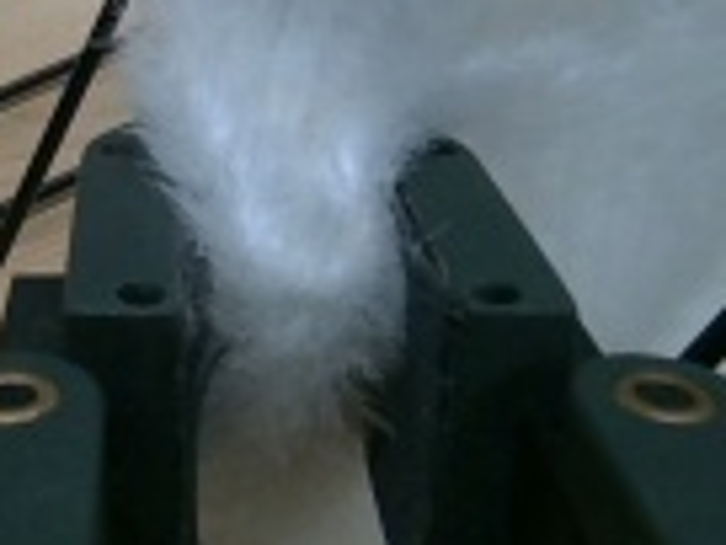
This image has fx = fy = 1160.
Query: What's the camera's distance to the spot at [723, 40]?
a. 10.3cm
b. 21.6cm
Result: a. 10.3cm
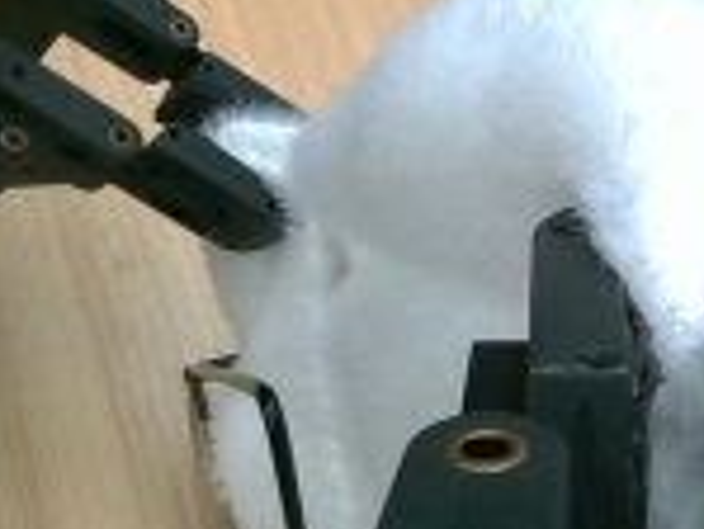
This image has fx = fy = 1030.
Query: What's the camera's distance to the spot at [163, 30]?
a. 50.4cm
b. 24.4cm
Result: b. 24.4cm
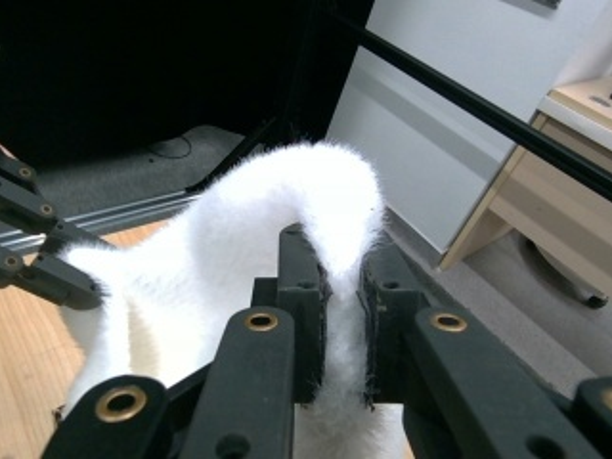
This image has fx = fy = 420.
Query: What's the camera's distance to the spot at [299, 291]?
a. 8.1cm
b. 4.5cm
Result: a. 8.1cm
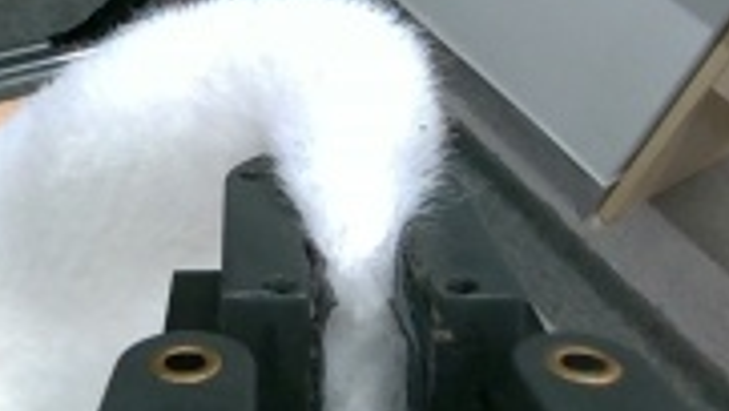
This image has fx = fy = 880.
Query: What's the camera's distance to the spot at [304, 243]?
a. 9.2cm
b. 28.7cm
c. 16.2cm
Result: a. 9.2cm
